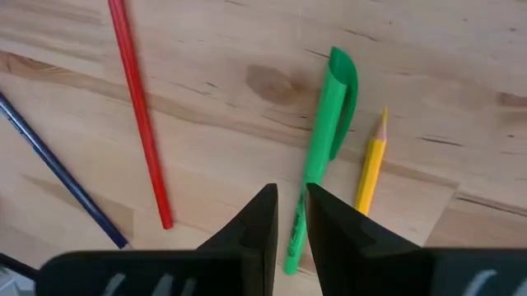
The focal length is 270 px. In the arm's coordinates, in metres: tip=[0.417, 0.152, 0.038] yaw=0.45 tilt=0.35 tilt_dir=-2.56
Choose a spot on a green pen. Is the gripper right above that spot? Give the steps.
Green pen: pixel (317, 140)
Spot straight below the gripper: (310, 162)
Error right in the picture ≈ 0.003 m
Error up in the picture ≈ 0.013 m
Picture right, in the arm's axes = (cos(yaw), sin(yaw)) = (cos(0.45), sin(0.45)) = (0.900, 0.435)
Picture up, in the arm's axes = (-sin(yaw), cos(yaw)) = (-0.435, 0.900)
Move = error right × picture right + error up × picture up = 0.003 × (0.900, 0.435) + 0.013 × (-0.435, 0.900) = (-0.003, 0.013) m
Goal = tip + move = (0.417, 0.152) + (-0.003, 0.013) = (0.414, 0.165) m
Distance to move = √((-0.003)² + 0.013²) = 0.013 m
Lined up (within 0.02 m)? 0.013 < 0.02, so yes
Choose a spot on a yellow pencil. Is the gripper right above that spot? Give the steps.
Yellow pencil: pixel (370, 173)
Spot straight below the gripper: (310, 162)
Error right in the picture ≈ 0.030 m
Error up in the picture ≈ -0.005 m
Picture right, in the arm's axes = (cos(yaw), sin(yaw)) = (cos(0.45), sin(0.45)) = (0.900, 0.435)
Picture up, in the arm's axes = (-sin(yaw), cos(yaw)) = (-0.435, 0.900)
Move = error right × picture right + error up × picture up = 0.030 × (0.900, 0.435) + (-0.005) × (-0.435, 0.900) = (0.029, 0.009) m
Goal = tip + move = (0.417, 0.152) + (0.029, 0.009) = (0.446, 0.161) m
Distance to move = √(0.029² + 0.009²) = 0.030 m
Lined up (within 0.02 m)? 0.030 ≥ 0.02, so no
